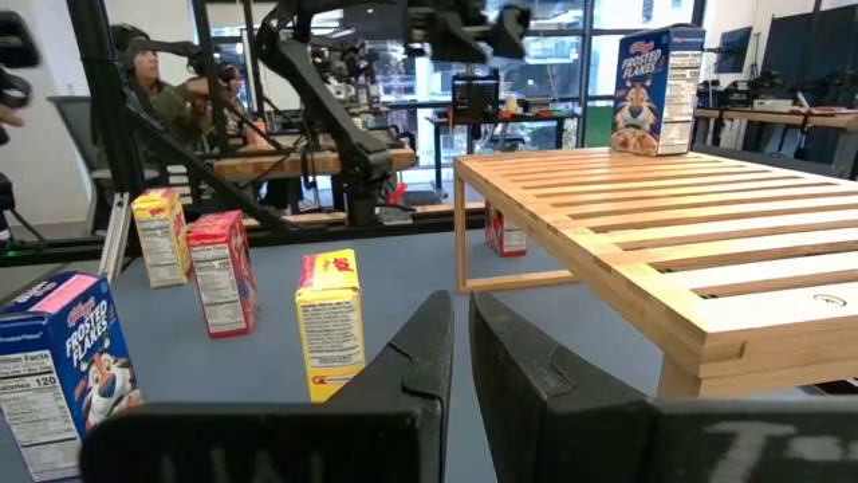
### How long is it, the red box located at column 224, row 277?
I'd put the red box located at column 224, row 277 at 132 mm.

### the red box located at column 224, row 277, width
58 mm, roughly.

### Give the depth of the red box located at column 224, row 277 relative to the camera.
Roughly 447 mm.

